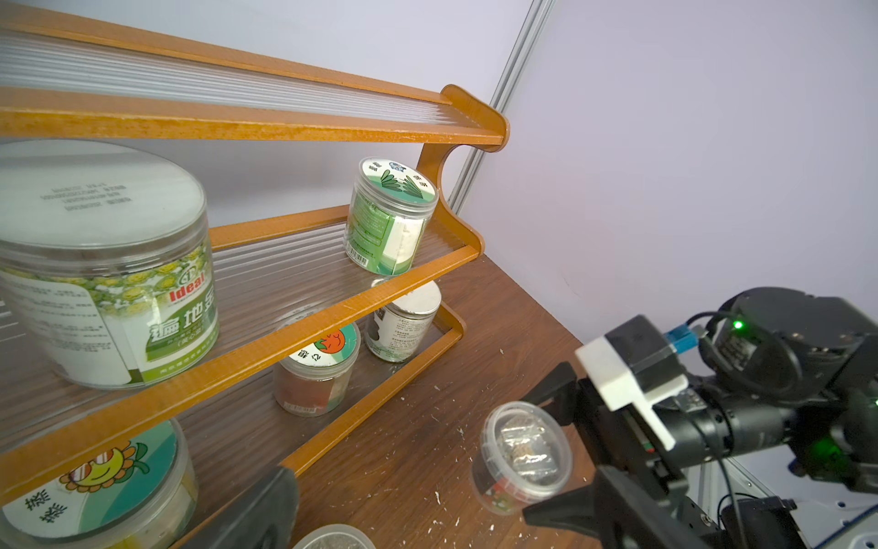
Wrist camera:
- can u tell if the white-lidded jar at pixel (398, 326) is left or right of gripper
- left
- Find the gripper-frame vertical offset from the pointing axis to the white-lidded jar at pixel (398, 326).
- down 12.0 cm
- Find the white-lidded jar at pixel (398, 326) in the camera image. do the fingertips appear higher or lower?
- lower
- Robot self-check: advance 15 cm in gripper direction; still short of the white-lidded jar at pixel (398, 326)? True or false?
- true
